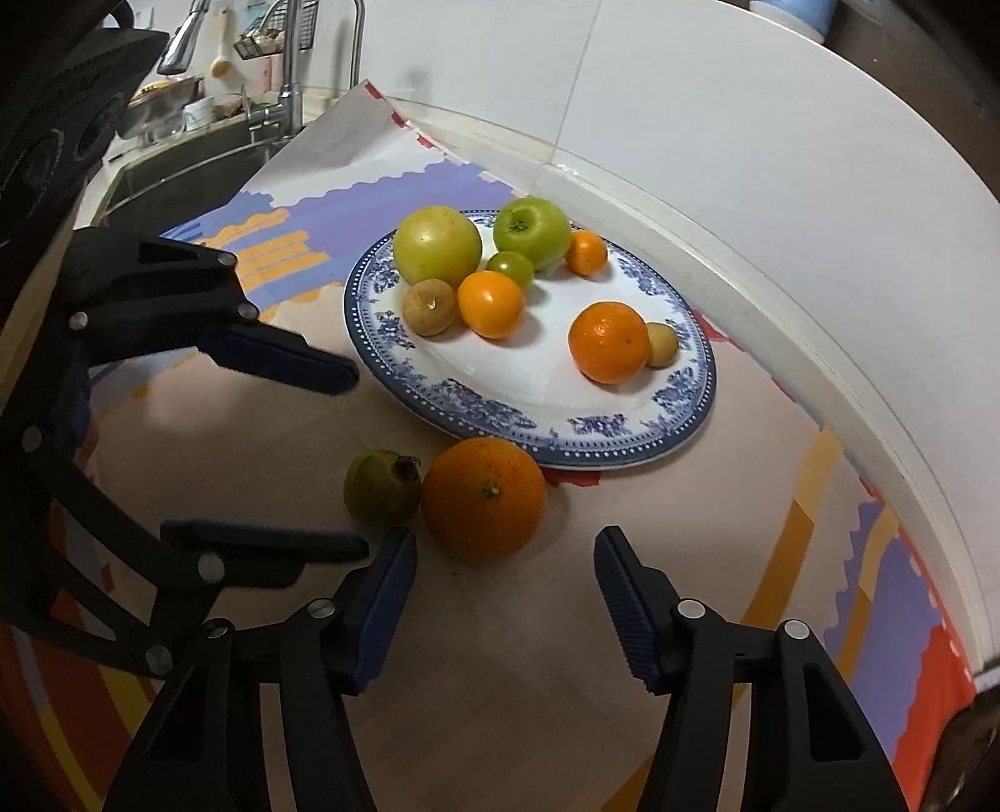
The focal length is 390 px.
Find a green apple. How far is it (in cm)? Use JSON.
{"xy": [435, 243], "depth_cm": 17.7}
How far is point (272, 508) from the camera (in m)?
0.13
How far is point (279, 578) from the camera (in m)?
0.08
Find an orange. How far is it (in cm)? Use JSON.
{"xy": [484, 489], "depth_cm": 11.3}
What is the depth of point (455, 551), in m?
0.12
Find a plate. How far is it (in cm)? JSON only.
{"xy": [522, 390], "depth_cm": 17.9}
